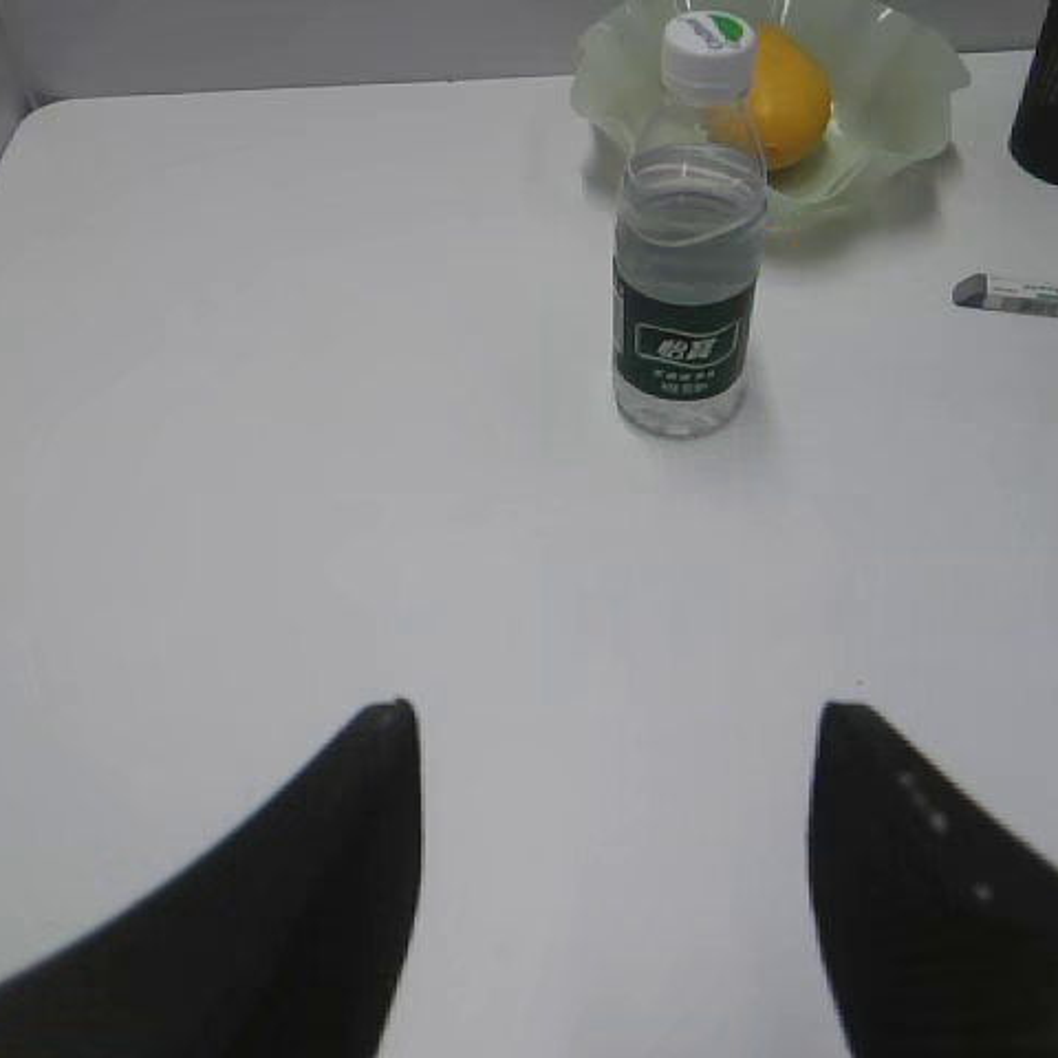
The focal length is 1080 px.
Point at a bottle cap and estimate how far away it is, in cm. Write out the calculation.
Pixel: (708, 45)
Edges: (662, 58), (754, 58)
Size in pixels = 754 - 662 = 92 px
Actual size ~ 3.1 cm
Distance = focal length * actual size / size in pixels = 1080 * 3.1 / 92 = 36.4 cm
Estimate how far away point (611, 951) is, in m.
0.333
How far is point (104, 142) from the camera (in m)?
0.655
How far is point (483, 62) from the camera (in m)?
0.685
